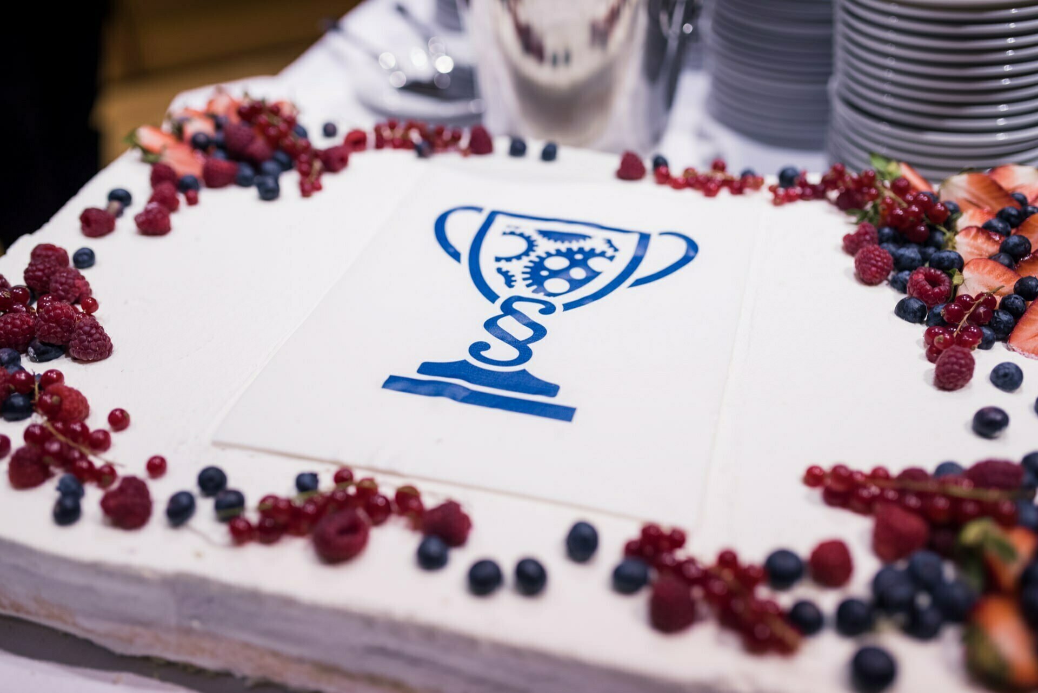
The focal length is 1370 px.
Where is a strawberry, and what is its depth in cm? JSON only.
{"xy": [977, 192], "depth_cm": 67.0}
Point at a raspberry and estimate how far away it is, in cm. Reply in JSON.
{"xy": [996, 474], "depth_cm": 53.2}
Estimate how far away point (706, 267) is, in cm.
66.3
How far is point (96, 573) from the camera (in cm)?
54.2
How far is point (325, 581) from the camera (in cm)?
52.8
